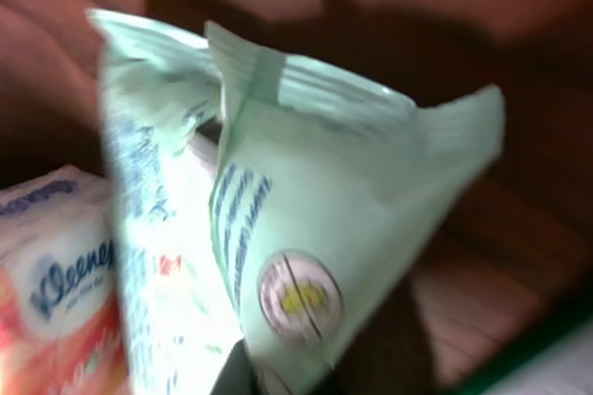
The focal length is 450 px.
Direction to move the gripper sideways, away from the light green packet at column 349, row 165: left.
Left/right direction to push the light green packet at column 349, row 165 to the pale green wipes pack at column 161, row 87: left.
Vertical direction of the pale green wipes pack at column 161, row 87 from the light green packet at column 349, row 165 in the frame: up
